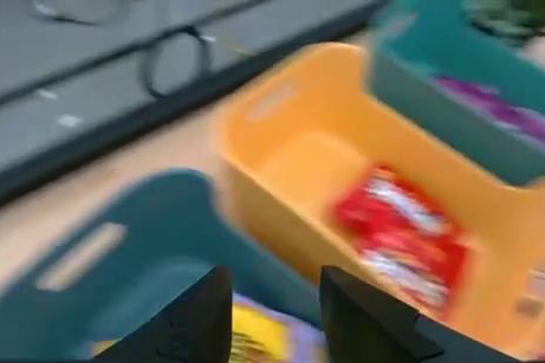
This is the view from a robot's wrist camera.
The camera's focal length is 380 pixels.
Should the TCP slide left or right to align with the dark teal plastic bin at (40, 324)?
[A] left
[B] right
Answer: A
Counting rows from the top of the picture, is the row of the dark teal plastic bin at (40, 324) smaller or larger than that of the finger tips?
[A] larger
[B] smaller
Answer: A
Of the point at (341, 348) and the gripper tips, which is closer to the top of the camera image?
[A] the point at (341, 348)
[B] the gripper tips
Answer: B
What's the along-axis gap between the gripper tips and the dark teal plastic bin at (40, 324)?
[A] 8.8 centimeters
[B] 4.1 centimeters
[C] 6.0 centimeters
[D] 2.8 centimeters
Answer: C
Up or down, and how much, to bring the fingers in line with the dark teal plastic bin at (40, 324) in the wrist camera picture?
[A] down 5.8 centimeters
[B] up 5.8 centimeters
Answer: A
